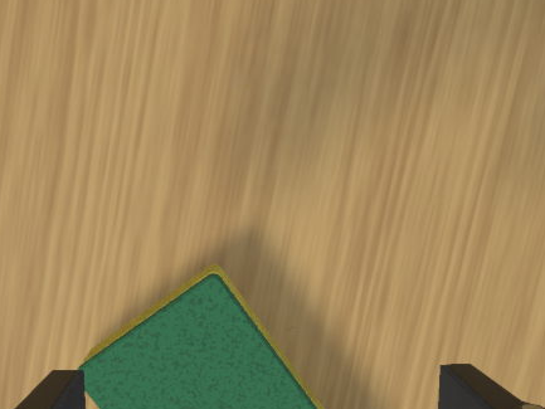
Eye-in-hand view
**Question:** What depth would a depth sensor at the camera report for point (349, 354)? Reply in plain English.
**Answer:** I'd estimate 9.4 inches.

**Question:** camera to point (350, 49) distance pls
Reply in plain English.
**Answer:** 8.9 inches or so.

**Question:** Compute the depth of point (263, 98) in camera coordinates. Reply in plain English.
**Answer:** Somewhere near 8.8 inches.

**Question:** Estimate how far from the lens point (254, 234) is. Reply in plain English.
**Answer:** Somewhere near 9.0 inches.

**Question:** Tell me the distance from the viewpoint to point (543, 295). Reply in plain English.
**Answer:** Estimated at 9.6 inches.

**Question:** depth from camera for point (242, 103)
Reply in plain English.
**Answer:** The depth is 8.8 inches.

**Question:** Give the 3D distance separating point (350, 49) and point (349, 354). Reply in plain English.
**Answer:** Looks like 5.2 inches.

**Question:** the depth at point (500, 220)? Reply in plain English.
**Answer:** I'd estimate 9.4 inches.

